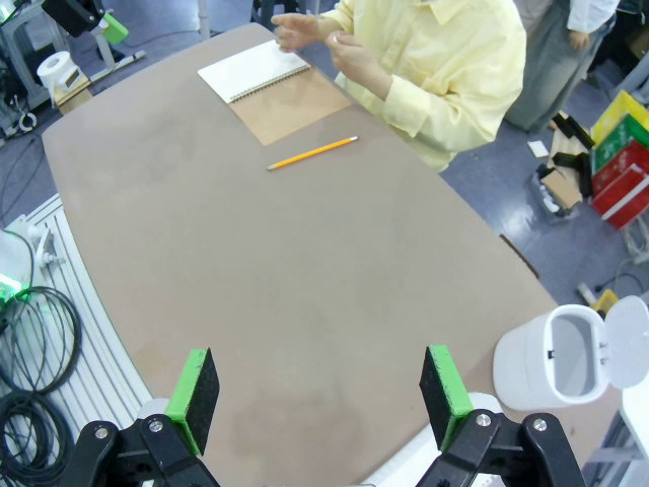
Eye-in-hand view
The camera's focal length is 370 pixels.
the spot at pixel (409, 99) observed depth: 62 cm.
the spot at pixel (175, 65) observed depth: 72 cm.
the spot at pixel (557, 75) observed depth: 151 cm.
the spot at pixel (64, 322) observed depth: 60 cm.
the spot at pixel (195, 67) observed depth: 72 cm.
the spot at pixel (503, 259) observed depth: 59 cm.
